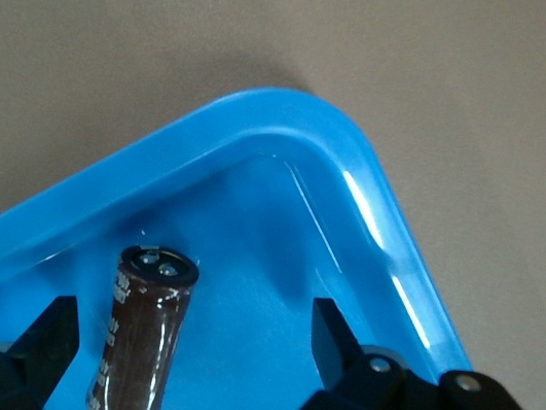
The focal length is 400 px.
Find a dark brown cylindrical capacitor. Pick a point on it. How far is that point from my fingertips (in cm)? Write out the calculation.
Where the fingertips would meet: at (195, 319), depth ≈ 16.4 cm
Dark brown cylindrical capacitor: at (156, 277), depth ≈ 13.1 cm
Ahead = object depth − fingertip depth = 13.1 − 16.4 = -3.3 cm
Right of the fingertips ≈ -1.1 cm
Down from the fingertips ≈ -2.6 cm
Straight-line distance = √(ahead² + right² + down²) = √((-3.3)² + (-1.1)² + (-2.6)²) = 4.3 cm
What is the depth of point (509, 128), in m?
0.146
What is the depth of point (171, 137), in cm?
12.8
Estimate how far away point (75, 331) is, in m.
0.149
